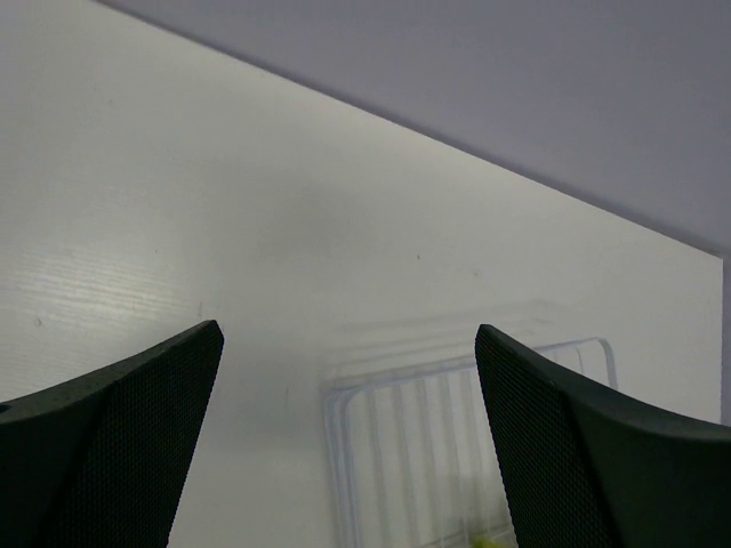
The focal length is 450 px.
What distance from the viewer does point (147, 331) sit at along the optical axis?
38.3cm

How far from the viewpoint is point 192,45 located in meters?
0.42

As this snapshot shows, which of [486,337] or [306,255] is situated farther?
[306,255]

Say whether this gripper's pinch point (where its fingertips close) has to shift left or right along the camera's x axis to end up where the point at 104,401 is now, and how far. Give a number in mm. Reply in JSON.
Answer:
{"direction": "left", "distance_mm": 44}

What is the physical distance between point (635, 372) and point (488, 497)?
1.003ft

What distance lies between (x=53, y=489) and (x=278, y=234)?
1.239 ft

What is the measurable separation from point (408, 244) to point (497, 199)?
148 mm

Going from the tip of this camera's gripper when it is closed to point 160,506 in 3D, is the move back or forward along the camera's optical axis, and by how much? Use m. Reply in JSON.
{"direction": "back", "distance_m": 0.042}

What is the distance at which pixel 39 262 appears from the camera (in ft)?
1.17

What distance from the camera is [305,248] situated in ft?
1.48

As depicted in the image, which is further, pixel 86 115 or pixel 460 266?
pixel 460 266

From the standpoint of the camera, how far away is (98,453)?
0.272 feet

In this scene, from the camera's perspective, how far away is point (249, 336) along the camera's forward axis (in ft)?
1.37

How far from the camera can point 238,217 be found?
1.394 ft

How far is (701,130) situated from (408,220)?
1.007 ft

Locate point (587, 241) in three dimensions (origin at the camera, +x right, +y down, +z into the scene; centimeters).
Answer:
(31.5, -5.0, 62.5)

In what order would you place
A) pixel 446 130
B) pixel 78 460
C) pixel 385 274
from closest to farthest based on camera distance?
1. pixel 78 460
2. pixel 385 274
3. pixel 446 130

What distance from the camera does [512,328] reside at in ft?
1.81

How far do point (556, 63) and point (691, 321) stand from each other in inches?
21.74

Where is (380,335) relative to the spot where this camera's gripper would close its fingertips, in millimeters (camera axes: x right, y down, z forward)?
(24, 44, 326)

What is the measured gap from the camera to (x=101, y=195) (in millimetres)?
378

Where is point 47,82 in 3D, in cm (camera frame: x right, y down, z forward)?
(-26.4, -16.2, 36.9)

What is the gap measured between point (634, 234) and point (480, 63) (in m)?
0.43

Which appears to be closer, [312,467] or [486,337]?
[486,337]

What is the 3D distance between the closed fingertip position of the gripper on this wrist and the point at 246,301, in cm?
29.1

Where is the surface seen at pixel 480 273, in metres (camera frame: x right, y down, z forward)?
(0.141, -0.004, 0.540)

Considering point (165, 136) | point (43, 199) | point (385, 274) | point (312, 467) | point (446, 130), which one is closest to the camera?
point (43, 199)
